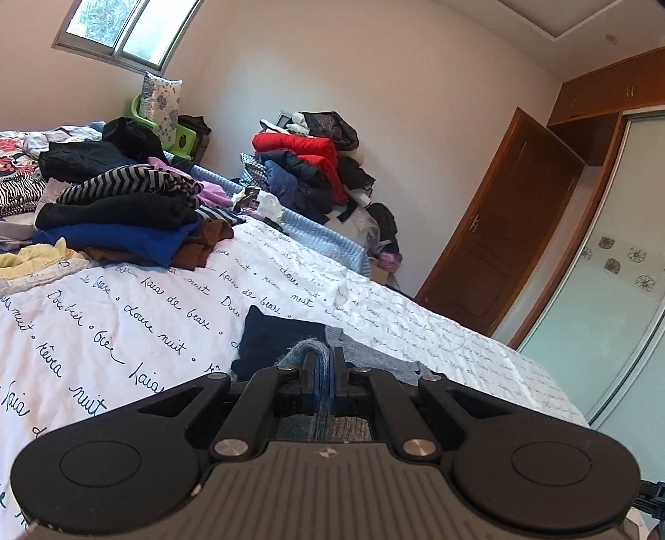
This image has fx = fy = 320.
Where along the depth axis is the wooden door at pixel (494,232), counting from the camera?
254.7 cm or so.
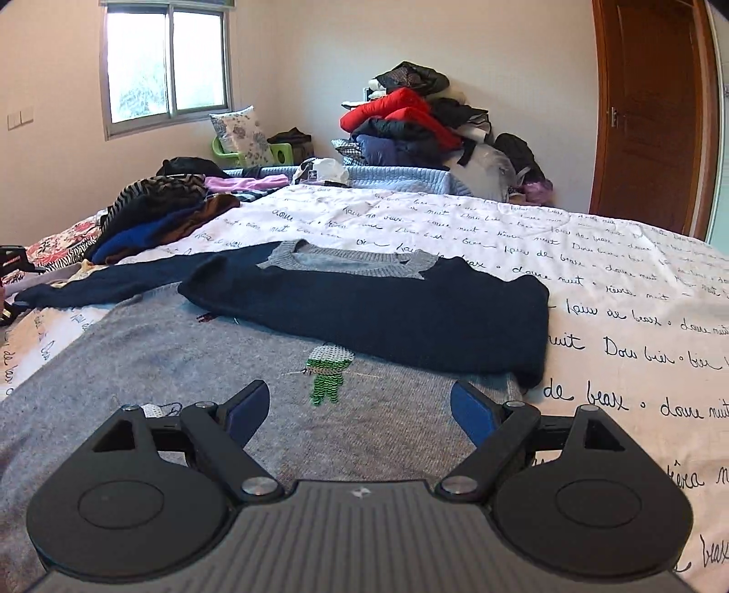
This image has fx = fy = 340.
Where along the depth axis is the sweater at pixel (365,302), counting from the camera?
30.7 cm or so.
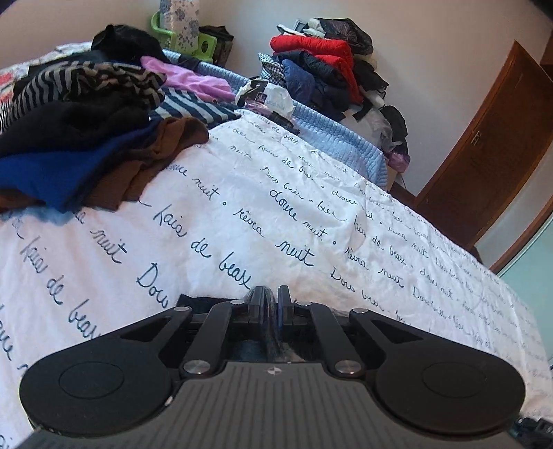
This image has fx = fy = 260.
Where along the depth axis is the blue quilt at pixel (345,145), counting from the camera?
75.5 cm or so.
